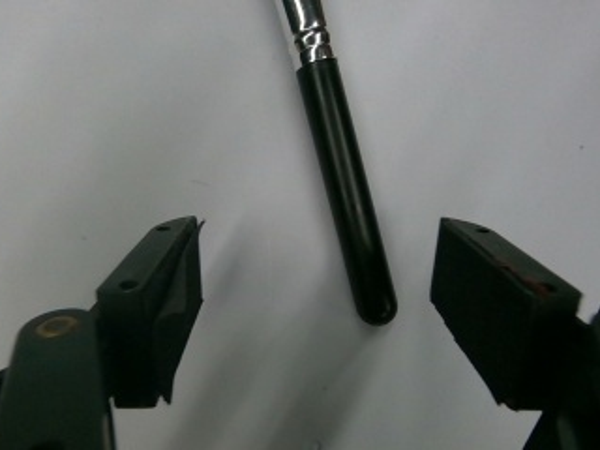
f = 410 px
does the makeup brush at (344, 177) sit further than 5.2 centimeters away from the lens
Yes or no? Yes
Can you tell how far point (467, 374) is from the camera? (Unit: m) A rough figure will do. 0.13 meters
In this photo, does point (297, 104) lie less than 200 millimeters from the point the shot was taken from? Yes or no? Yes
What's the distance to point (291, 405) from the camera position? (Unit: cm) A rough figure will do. 12 centimeters
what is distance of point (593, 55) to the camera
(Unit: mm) 129 millimeters
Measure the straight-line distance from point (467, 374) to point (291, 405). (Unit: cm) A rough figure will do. 5 centimeters
